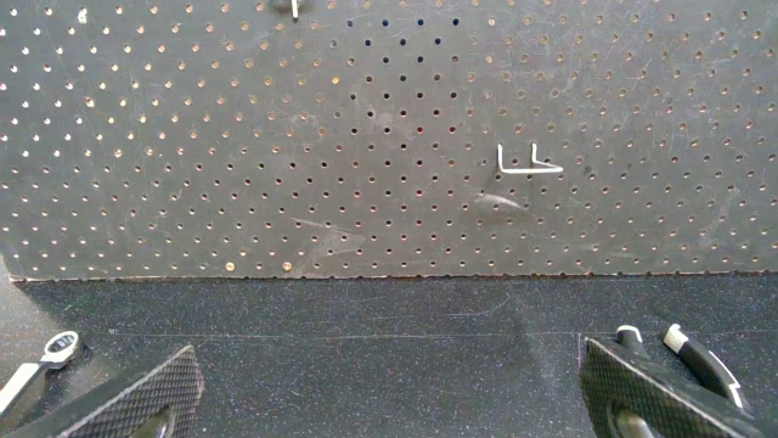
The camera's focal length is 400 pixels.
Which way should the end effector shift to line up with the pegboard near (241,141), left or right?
Left.
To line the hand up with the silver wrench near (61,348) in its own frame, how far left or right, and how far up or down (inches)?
9.9 in to the left and 5.7 in down.
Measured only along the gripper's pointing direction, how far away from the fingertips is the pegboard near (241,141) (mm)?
235 mm.
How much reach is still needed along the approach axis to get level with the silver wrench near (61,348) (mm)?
134 mm.
